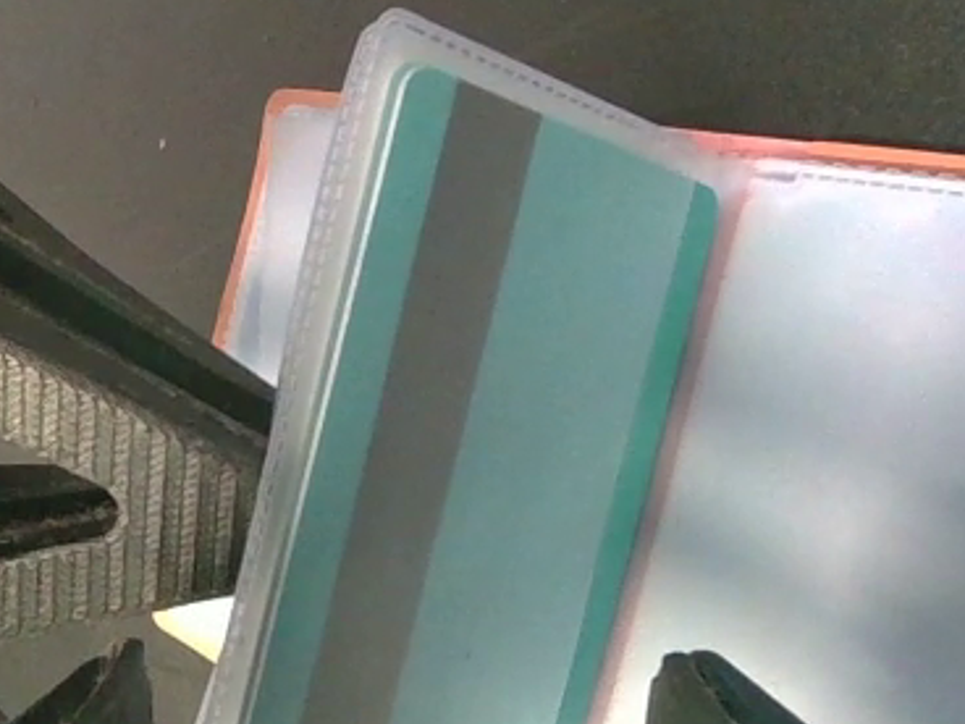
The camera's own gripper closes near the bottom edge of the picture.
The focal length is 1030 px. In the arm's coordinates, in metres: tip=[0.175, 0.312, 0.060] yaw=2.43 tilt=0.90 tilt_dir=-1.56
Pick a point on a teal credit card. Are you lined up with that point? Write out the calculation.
Teal credit card: pixel (583, 478)
Going straight down, the gripper lands at: (635, 662)
Gap right in the image ≈ 0.000 m
Gap up in the image ≈ 0.023 m
Image right, in the arm's axes = (cos(yaw), sin(yaw)) = (cos(2.43), sin(2.43)) = (-0.757, 0.653)
Image up, in the arm's axes = (-sin(yaw), cos(yaw)) = (-0.653, -0.757)
Move = gap right × image right + gap up × image up = 0.000 × (-0.757, 0.653) + 0.023 × (-0.653, -0.757) = (-0.015, -0.017) m
Target = tip + move = (0.175, 0.312) + (-0.015, -0.017) = (0.160, 0.295) m
Distance to move = √((-0.015)² + (-0.017)²) = 0.023 m
Lined up (within 0.02 m)? 0.023 ≥ 0.02, so no
